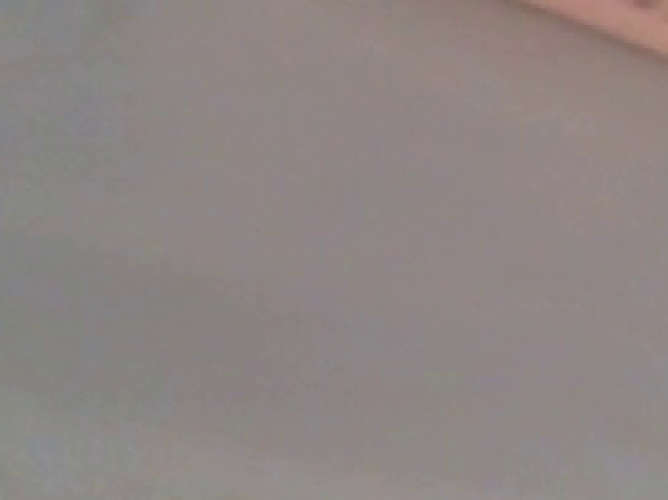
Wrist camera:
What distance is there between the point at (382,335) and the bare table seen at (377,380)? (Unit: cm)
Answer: 1.2
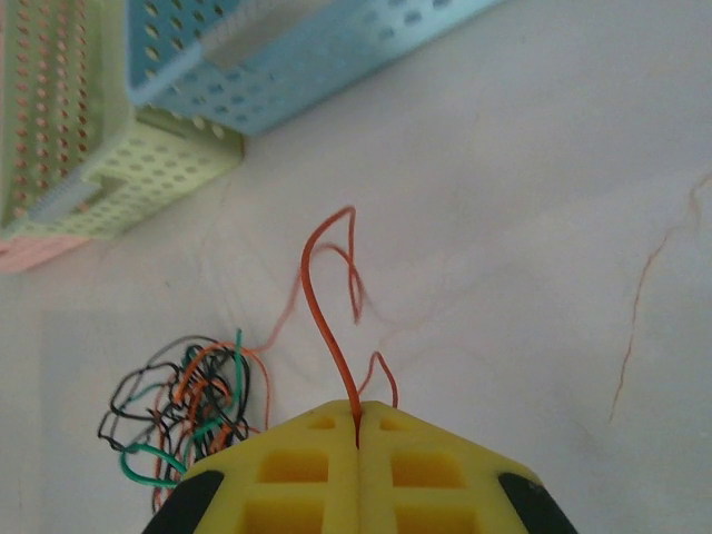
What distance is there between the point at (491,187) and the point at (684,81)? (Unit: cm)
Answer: 7.7
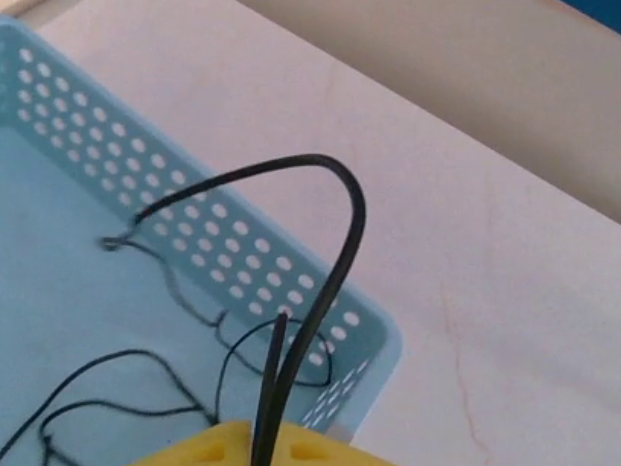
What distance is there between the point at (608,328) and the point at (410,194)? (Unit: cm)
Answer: 17.8
